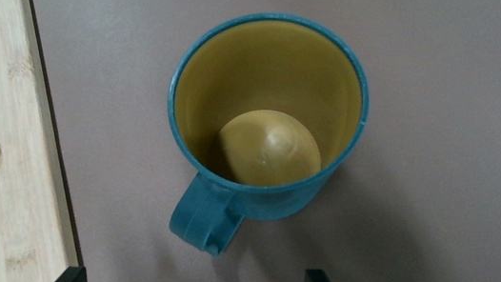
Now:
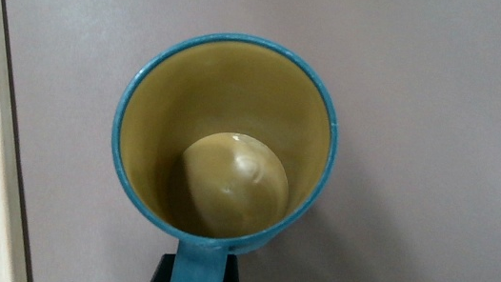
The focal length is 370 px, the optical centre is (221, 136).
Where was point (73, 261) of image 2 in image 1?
[117, 237]
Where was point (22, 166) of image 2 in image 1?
[63, 155]
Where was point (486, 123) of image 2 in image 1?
[497, 83]
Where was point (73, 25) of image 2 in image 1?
[98, 25]
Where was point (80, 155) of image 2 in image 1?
[114, 142]
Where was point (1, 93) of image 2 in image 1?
[39, 91]
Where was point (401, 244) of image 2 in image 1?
[421, 202]
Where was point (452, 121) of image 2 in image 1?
[464, 84]
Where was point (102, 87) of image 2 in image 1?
[129, 79]
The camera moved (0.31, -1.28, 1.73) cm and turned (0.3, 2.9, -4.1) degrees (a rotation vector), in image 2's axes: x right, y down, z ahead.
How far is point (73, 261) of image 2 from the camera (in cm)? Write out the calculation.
Match in image 1: (117, 237)
Lens distortion: small
With the camera's turn undone = (117, 237) rotated by (-0.3, -2.9, 4.1) degrees = (89, 232)
Parallax in y = 232 - 261 = -29 px
Pixels from centre = 232 - 136 = 96 px
Depth = (focal length * move down - pixels from centre * move ahead) / parallax = (370 * (-1.28) - 96 * 1.73) / (-29) = (-473.6 - 166.08) / (-29) = -639.68 / (-29) = 22.1 cm
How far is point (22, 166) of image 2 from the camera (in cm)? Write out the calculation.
Match in image 1: (63, 155)
Lens distortion: small
With the camera's turn undone = (63, 155) rotated by (-0.3, -2.9, 4.1) degrees = (39, 145)
Parallax in y = 145 - 166 = -21 px
Pixels from centre = 145 - 136 = 9 px
Depth = (focal length * move down - pixels from centre * move ahead) / parallax = (370 * (-1.28) - 9 * 1.73) / (-21) = (-473.6 - 15.57) / (-21) = -489.17 / (-21) = 23.3 cm
